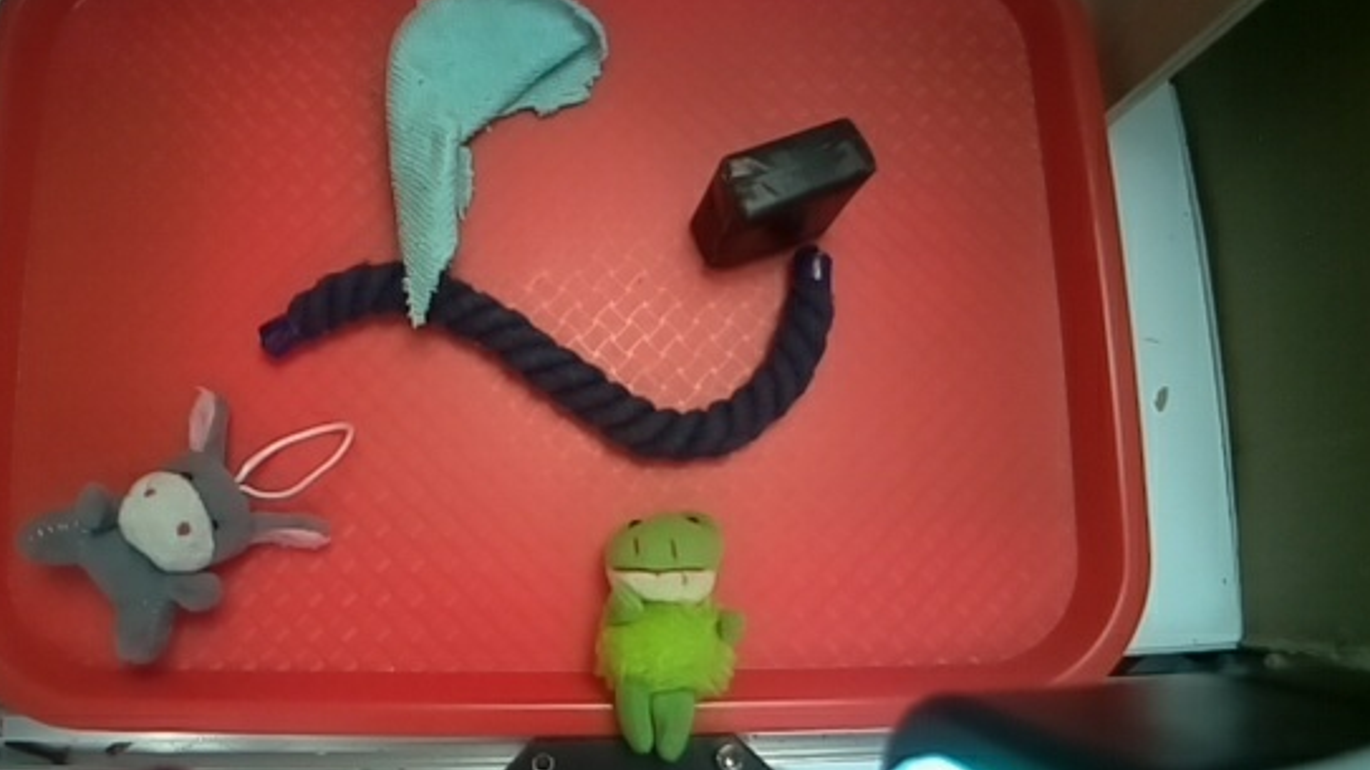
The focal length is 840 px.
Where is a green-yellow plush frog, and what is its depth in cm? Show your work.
Position in the image: (664, 622)
Opposite edges: (671, 513), (671, 761)
Apparent size = 761 - 513 = 248 px
Real size: about 7.7 cm
Depth = focal length * real size / apparent size = 840 * 7.7 / 248 = 26.1 cm
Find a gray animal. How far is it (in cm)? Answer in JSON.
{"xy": [160, 539], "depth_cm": 24.1}
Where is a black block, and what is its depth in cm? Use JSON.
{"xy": [780, 190], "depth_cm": 27.2}
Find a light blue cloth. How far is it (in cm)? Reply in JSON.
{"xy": [465, 104], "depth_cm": 30.0}
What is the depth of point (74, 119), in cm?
30.0
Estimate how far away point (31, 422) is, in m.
0.29
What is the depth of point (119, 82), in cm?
30.3
